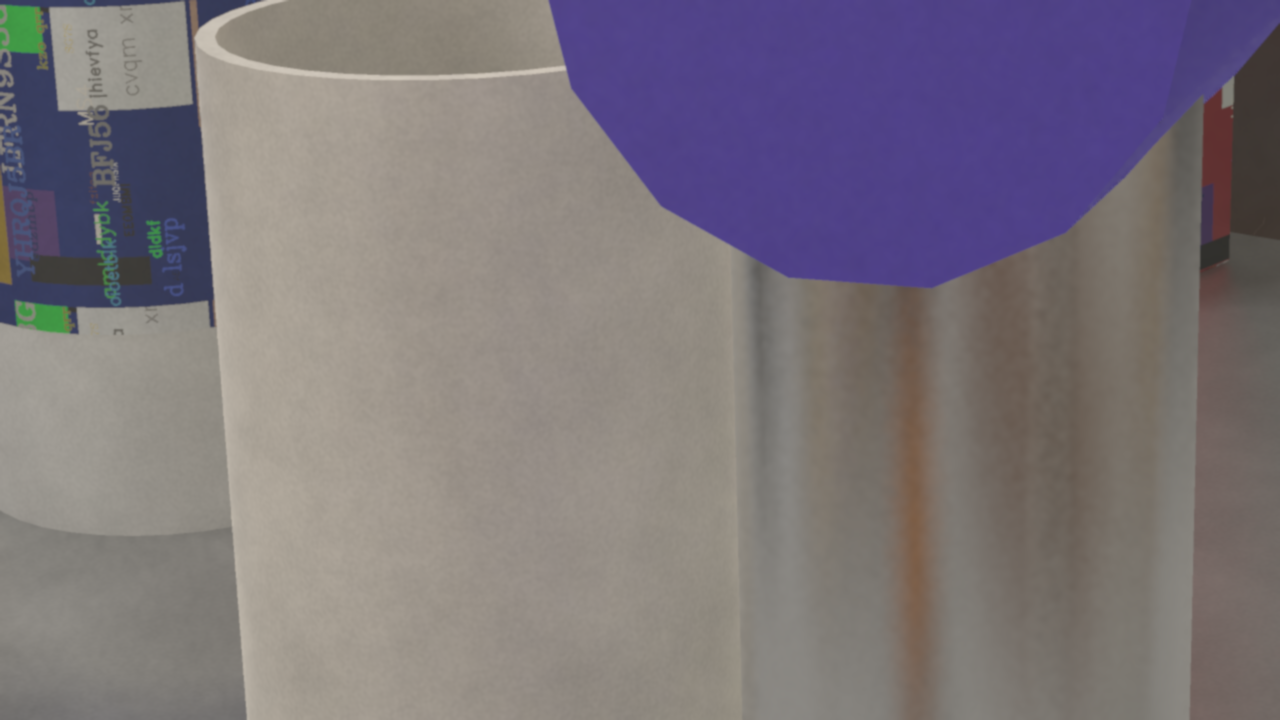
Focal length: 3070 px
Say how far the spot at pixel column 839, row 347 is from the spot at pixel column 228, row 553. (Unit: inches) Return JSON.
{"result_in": 11.3}
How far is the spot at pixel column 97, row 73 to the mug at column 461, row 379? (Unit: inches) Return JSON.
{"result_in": 5.9}
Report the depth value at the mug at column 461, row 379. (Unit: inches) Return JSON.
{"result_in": 17.3}
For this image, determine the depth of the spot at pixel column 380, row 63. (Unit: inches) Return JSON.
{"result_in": 19.7}
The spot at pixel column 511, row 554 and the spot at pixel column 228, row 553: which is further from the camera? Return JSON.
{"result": "spot at pixel column 228, row 553"}
